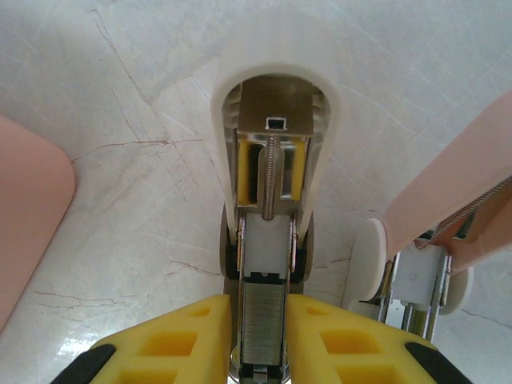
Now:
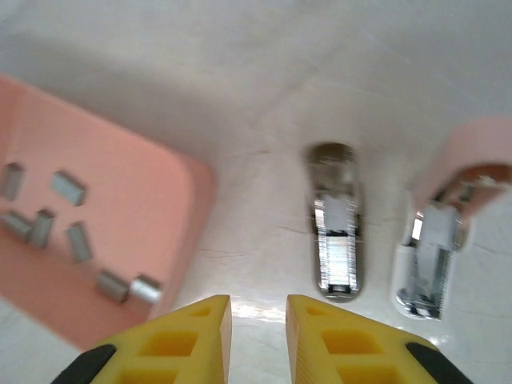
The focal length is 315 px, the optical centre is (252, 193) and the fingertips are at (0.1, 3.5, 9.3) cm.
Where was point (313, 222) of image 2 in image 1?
[231, 257]
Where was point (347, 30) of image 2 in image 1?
out of view
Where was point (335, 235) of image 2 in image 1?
[260, 281]
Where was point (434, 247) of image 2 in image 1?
[408, 307]
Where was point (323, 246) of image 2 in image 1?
[243, 297]
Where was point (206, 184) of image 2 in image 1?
[61, 178]
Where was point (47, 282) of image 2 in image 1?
out of view
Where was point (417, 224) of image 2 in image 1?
[389, 270]
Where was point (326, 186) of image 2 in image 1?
[256, 199]
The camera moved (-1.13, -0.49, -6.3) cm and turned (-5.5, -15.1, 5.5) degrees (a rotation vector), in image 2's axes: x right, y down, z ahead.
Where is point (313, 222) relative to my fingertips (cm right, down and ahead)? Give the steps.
In image 1: (231, 257)
Lens distortion: small
Without the rotation = (231, 257) rotated by (5.5, 15.1, -5.5) degrees = (319, 225)
Disparity in x = 319 - 313 = 6 px, too small to triangulate
Depth ≈ 16.2 cm
Right of the camera = (x - centre x) * depth / focal length = (313 - 252) * 16.2 / 315 = 3.1 cm
Down from the camera = (y - centre y) * depth / focal length = (222 - 193) * 16.2 / 315 = 1.5 cm
Offset = (right, down, depth) - fingertips = (3.1, 1.5, 16.2) - (0.1, 3.5, 9.3) = (3.0, -2.0, 6.9) cm
Is that point where the fingertips would close? no
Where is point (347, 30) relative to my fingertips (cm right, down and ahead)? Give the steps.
In image 1: out of view, so can't triangulate
Depth ≈ 16.3 cm
Right of the camera = (x - centre x) * depth / focal length = (347 - 252) * 16.3 / 315 = 4.9 cm
Down from the camera = (y - centre y) * depth / focal length = (30 - 193) * 16.3 / 315 = -8.4 cm
Offset = (right, down, depth) - fingertips = (4.9, -8.4, 16.3) - (0.1, 3.5, 9.3) = (4.8, -11.9, 7.0) cm
Is that point where the fingertips would close? no
